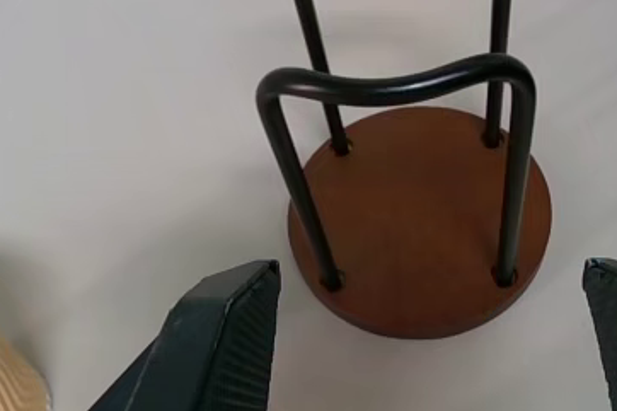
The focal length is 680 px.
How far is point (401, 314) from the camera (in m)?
0.248
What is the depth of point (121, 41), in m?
0.344
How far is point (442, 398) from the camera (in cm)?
24.0
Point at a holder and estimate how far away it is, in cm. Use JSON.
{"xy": [403, 186], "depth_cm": 27.4}
